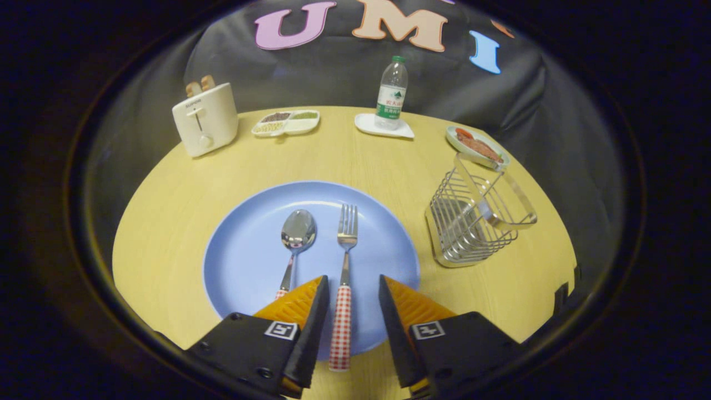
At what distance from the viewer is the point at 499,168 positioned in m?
0.159

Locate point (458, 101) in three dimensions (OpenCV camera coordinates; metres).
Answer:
(0.400, -0.490, 0.528)

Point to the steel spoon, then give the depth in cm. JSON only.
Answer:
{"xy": [296, 236], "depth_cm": 17.1}

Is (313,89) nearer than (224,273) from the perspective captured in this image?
No

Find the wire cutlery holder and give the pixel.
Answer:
(472, 221)

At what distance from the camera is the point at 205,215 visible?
0.616 ft

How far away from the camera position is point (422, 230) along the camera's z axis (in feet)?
0.689

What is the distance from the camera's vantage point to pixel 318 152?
303mm

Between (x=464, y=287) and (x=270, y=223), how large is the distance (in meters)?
0.231

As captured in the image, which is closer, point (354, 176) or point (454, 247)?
point (454, 247)

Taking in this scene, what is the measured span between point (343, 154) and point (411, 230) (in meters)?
0.189

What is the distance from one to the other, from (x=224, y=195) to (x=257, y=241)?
11.8cm

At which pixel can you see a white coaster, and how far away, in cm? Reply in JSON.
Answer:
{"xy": [364, 123], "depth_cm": 40.9}

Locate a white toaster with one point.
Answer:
(206,119)

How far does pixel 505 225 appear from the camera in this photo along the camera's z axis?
10.2 cm

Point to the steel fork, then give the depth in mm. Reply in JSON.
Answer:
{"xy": [345, 261], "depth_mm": 161}

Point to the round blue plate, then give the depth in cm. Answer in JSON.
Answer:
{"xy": [244, 261], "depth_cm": 15.0}

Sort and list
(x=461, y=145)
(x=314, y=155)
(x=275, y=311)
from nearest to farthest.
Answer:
(x=275, y=311)
(x=314, y=155)
(x=461, y=145)

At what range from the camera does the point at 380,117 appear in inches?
15.02

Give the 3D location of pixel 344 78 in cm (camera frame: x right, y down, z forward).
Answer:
(-5.1, -51.4, 47.4)

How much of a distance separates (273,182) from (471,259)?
278mm

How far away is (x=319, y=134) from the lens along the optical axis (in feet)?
1.161

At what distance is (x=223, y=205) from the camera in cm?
20.3
